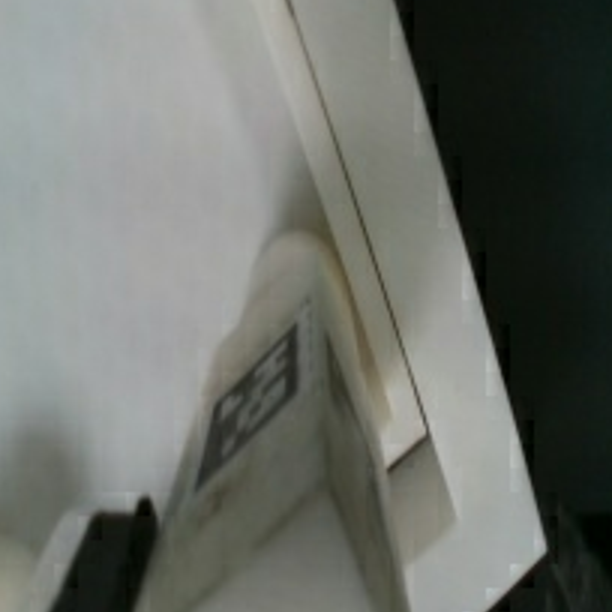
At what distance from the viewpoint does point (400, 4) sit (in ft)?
0.435

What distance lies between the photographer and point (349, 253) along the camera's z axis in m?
0.117

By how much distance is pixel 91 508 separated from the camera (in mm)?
156

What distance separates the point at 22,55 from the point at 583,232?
16.6 centimetres

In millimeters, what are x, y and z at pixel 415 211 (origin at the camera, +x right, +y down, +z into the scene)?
(27, -13, 115)

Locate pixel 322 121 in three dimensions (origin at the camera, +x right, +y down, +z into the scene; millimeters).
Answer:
(4, -25, 112)

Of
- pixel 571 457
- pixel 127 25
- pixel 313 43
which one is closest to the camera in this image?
pixel 313 43

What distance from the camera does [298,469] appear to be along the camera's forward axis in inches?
2.38

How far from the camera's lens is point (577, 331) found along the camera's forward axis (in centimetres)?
15.0

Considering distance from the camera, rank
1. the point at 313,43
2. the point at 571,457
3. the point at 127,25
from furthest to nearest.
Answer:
1. the point at 571,457
2. the point at 127,25
3. the point at 313,43

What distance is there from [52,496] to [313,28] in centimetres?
11.8

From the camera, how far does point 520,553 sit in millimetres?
133

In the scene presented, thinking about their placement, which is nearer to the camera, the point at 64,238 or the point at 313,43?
the point at 313,43

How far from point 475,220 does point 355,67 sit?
2.18 inches

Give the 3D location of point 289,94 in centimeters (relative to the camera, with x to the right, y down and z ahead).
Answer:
(-0.4, -2.8, 11.1)

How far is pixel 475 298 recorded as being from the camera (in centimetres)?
11.9

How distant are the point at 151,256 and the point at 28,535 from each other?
2.70 inches

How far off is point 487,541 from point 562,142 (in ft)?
0.231

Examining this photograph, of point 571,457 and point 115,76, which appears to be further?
point 571,457

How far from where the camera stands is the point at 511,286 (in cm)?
14.7

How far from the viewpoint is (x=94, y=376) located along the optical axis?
0.149 metres

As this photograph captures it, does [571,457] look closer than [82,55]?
No

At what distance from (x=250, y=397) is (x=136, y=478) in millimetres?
83
